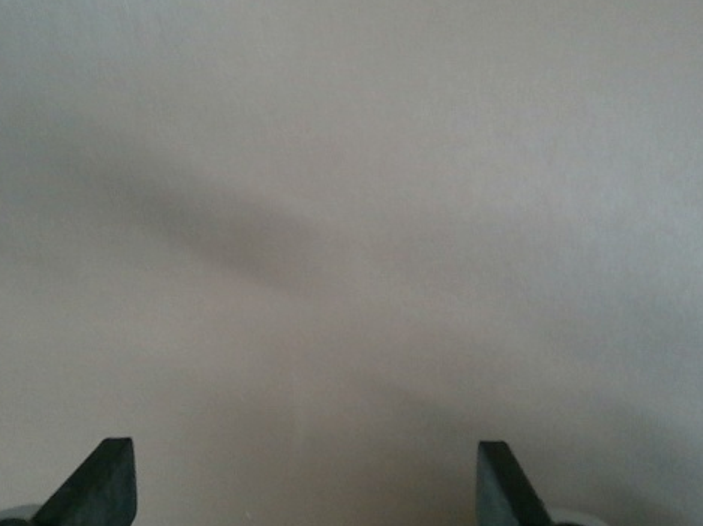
Let me know the depth of point (159, 493). A rough figure will do. 12 inches
What's the depth to point (185, 189)? A rough figure will do. 11 inches
Point (227, 328) — depth? A rough figure will do. 11 inches
Seen from the camera, which is farther off, point (176, 477) or point (63, 164)? point (176, 477)
Let me check the distance from point (159, 493) to point (63, 164). A rough figure will do. 7 inches
Could you work out the distance between point (311, 257) and point (176, 477)? A rough figure will do. 6 inches
